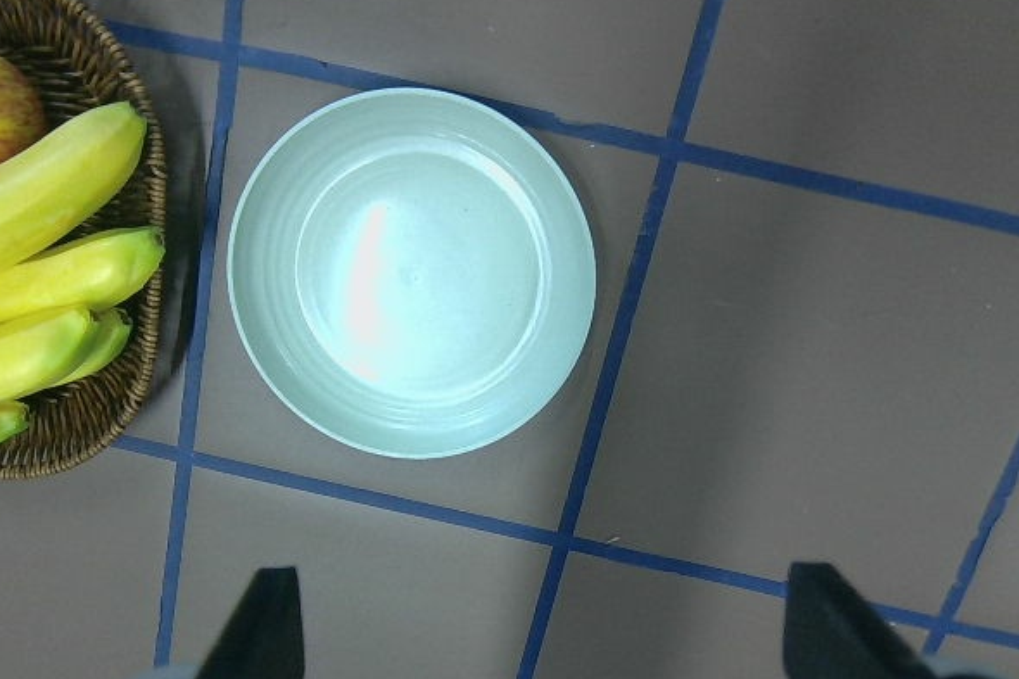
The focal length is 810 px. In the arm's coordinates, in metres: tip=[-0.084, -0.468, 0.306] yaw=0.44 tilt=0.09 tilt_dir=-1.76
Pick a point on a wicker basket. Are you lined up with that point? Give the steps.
Wicker basket: pixel (23, 16)
Where the gripper would land: (543, 309)
Gap right in the picture ≈ -0.264 m
Gap up in the picture ≈ 0.154 m
Picture right, in the arm's axes = (cos(yaw), sin(yaw)) = (cos(0.44), sin(0.44)) = (0.905, 0.426)
Picture up, in the arm's axes = (-sin(yaw), cos(yaw)) = (-0.426, 0.905)
Move = gap right × picture right + gap up × picture up = -0.264 × (0.905, 0.426) + 0.154 × (-0.426, 0.905) = (-0.305, 0.027) m
Target = tip + move = (-0.084, -0.468) + (-0.305, 0.027) = (-0.389, -0.441) m
Distance to move = √((-0.305)² + 0.027²) = 0.306 m
Lined up (within 0.02 m)? 0.306 ≥ 0.02, so no
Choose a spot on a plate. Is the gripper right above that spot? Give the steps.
Plate: pixel (413, 266)
Where the gripper would land: (543, 309)
Gap right in the picture ≈ -0.071 m
Gap up in the picture ≈ 0.023 m
Picture right, in the arm's axes = (cos(yaw), sin(yaw)) = (cos(0.44), sin(0.44)) = (0.905, 0.426)
Picture up, in the arm's axes = (-sin(yaw), cos(yaw)) = (-0.426, 0.905)
Move = gap right × picture right + gap up × picture up = -0.071 × (0.905, 0.426) + 0.023 × (-0.426, 0.905) = (-0.074, -0.009) m
Target = tip + move = (-0.084, -0.468) + (-0.074, -0.009) = (-0.158, -0.477) m
Distance to move = √((-0.074)² + (-0.009)²) = 0.075 m
Lined up (within 0.02 m)? 0.075 ≥ 0.02, so no
